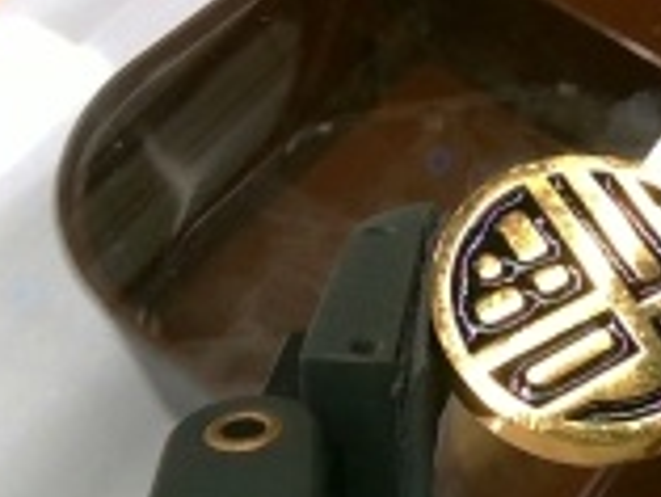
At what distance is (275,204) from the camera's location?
24.9 centimetres

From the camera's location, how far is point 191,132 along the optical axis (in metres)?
0.227

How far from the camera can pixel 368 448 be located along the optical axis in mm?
74

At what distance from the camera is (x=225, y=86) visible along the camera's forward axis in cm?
22.7

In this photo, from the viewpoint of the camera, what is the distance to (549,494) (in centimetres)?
20.9

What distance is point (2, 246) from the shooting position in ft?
0.859

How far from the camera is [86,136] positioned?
199mm

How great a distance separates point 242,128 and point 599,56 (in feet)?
0.304

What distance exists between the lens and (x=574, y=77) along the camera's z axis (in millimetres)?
234

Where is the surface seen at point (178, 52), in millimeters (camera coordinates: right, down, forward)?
(-32, -43, 211)

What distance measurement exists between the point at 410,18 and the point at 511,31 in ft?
0.116

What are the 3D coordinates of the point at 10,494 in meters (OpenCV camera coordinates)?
(-0.071, 0.056, 0.227)

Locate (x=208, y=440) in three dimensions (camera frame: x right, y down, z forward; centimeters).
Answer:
(-0.9, 1.4, 7.1)

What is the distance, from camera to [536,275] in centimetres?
8.5
